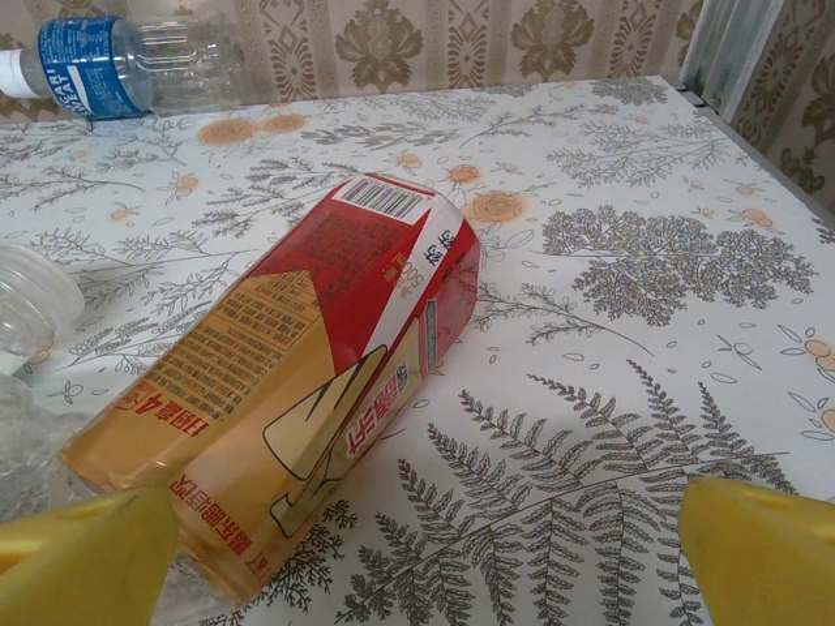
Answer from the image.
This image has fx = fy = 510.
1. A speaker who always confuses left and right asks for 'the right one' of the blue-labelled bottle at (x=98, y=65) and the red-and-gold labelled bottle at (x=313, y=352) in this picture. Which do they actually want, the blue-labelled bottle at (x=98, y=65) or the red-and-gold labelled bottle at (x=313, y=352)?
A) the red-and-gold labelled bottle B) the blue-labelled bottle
B
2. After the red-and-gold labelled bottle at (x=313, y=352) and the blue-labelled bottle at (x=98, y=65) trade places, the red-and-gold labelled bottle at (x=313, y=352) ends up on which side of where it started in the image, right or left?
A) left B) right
A
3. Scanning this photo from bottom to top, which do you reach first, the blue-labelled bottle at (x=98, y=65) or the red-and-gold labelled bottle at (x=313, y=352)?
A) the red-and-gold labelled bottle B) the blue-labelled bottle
A
